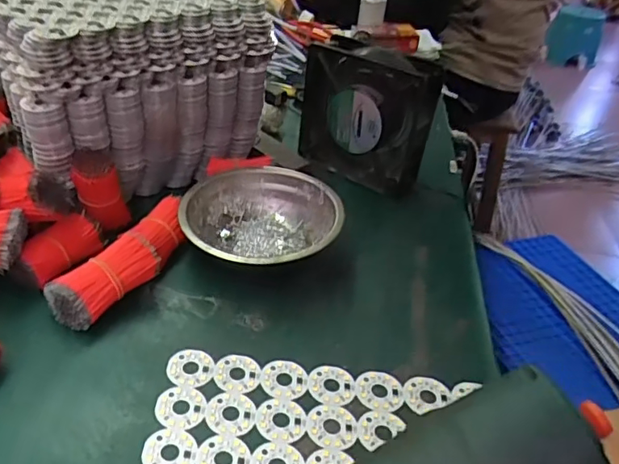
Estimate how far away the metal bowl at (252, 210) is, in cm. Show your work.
Edge pixels: (178, 215), (345, 215)
True size ≈ 13.7 cm
Size in pixels = 345 - 178 = 167 px
Focal length ≈ 530 px
Distance from the camera = focal length · true size / size in pixels = 530 · 13.7 / 167 = 43.5 cm
